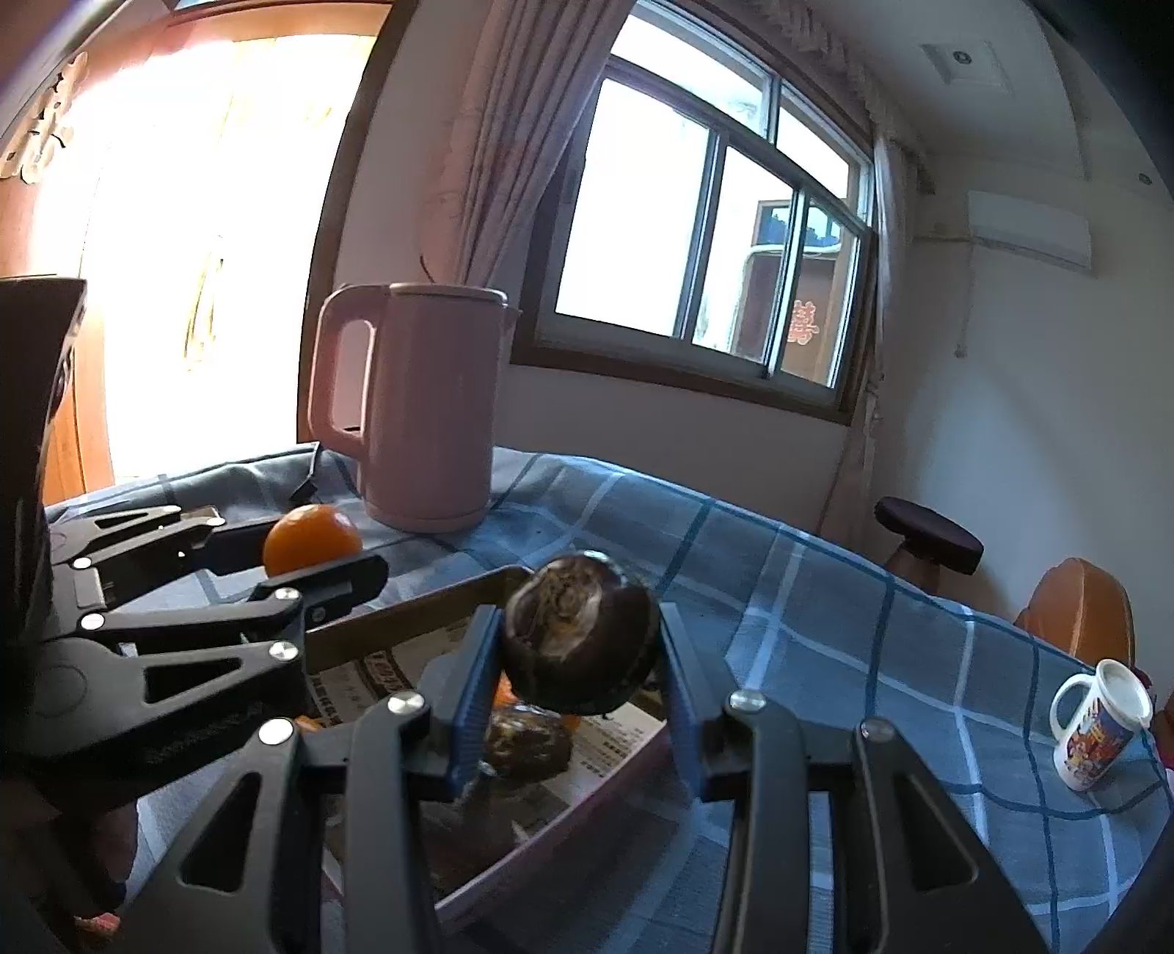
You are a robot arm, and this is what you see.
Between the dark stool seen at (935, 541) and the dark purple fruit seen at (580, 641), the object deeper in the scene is the dark stool.
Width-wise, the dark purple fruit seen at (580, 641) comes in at 3.8 centimetres.
